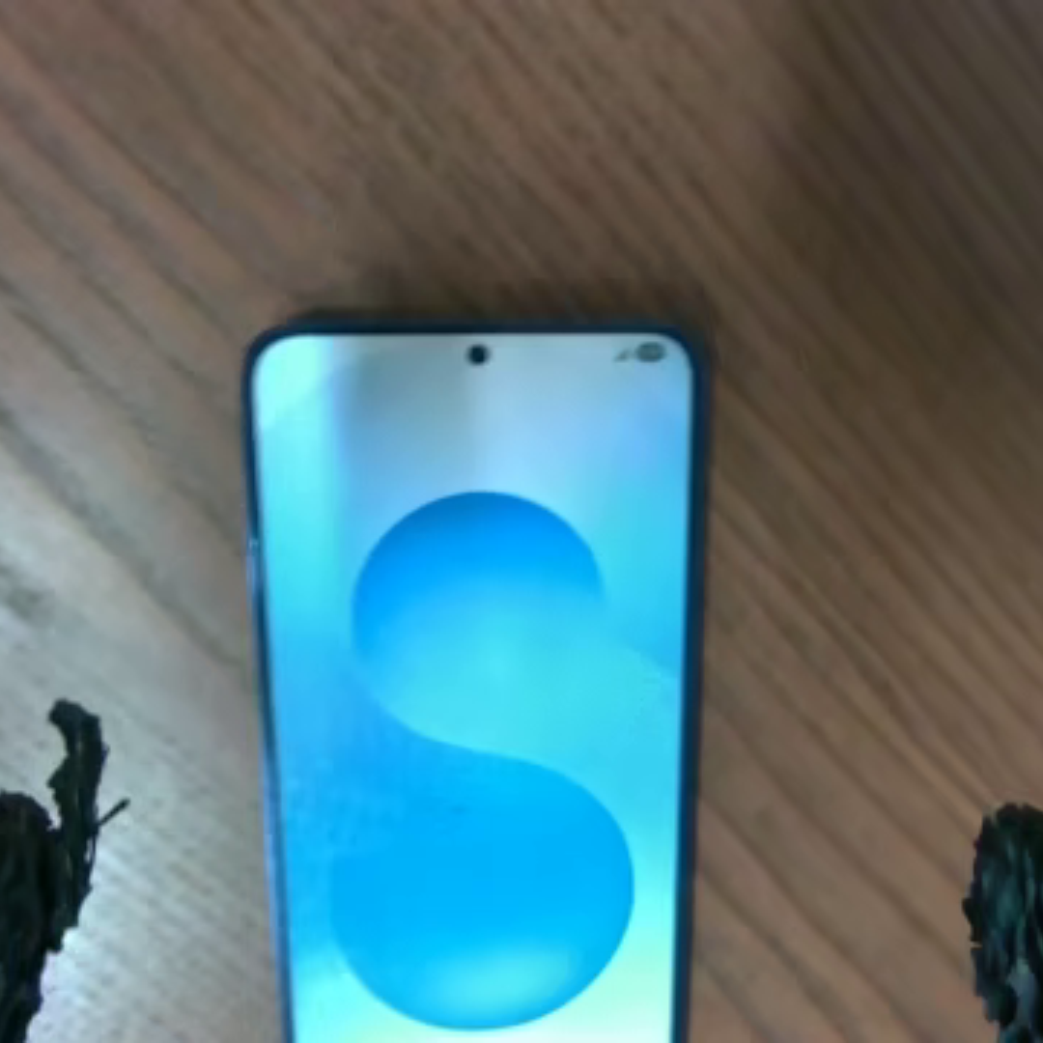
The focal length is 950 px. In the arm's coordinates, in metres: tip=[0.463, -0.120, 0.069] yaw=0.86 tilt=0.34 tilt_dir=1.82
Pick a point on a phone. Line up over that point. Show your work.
Phone: at (476, 476)
Where the gripper would land: (442, 648)
Offset right in the picture ≈ 0.006 m
Offset up in the picture ≈ 0.029 m
Picture right, in the arm's axes = (cos(yaw), sin(yaw)) = (cos(0.86), sin(0.86)) = (0.652, 0.758)
Picture up, in the arm's axes = (-sin(yaw), cos(yaw)) = (-0.758, 0.652)
Move = offset right × picture right + offset up × picture up = 0.006 × (0.652, 0.758) + 0.029 × (-0.758, 0.652) = (-0.018, 0.023) m
Target = tip + move = (0.463, -0.120) + (-0.018, 0.023) = (0.445, -0.097) m
Distance to move = √((-0.018)² + 0.023²) = 0.029 m
Already lined up (within 0.02 m)? 0.029 ≥ 0.02, so no
